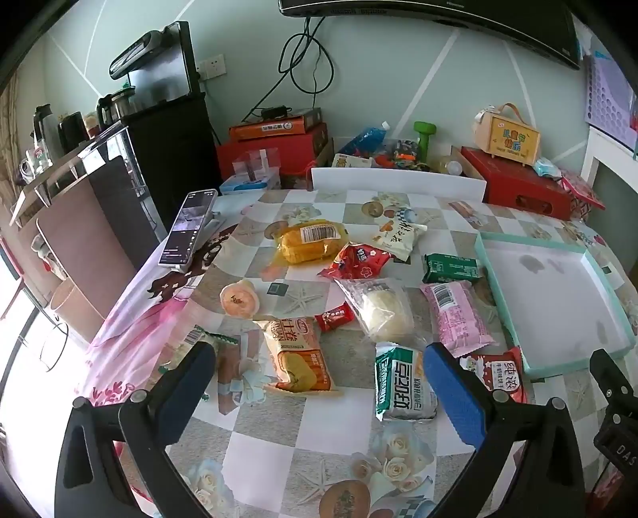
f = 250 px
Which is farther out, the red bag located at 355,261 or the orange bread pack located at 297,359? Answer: red bag
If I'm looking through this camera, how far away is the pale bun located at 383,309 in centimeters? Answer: 21.7
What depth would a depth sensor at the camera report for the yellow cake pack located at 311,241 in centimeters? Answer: 30.8
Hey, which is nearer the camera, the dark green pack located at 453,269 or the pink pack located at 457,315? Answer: pink pack
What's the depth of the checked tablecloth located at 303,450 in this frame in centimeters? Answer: 16.5
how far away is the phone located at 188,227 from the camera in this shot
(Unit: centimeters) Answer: 37.4
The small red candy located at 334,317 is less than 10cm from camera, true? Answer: no
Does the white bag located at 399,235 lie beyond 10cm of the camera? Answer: yes
